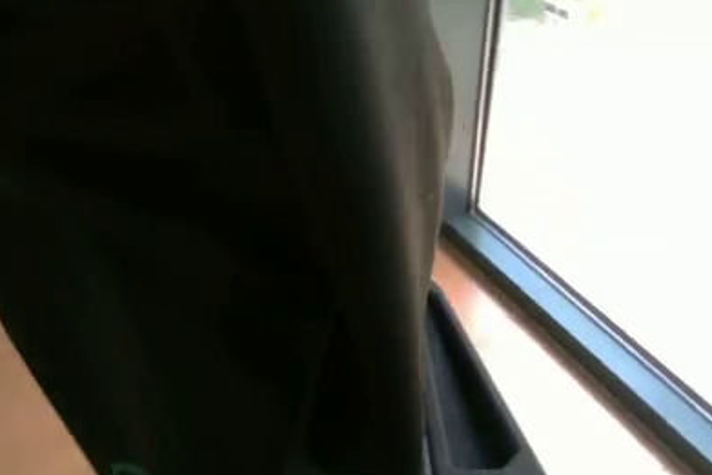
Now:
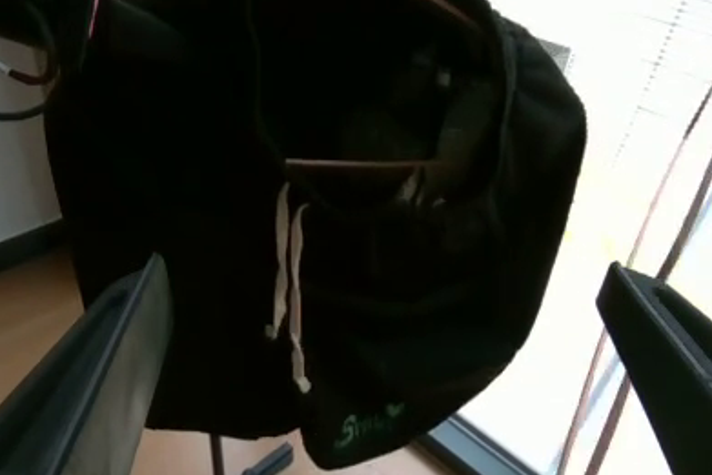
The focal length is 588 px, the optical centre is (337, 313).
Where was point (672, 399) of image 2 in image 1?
on the gripper
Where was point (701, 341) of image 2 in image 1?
on the gripper
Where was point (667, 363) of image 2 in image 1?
on the gripper
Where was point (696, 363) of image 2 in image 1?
on the gripper
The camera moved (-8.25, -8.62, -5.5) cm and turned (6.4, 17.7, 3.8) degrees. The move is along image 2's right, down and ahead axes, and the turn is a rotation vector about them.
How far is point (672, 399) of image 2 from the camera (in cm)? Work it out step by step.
Match in image 1: it moves with the camera, so can't triangulate
Depth by eye ≈ 10.3 cm
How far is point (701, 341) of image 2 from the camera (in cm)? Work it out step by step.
Match in image 1: it moves with the camera, so can't triangulate
Depth by eye ≈ 10.3 cm
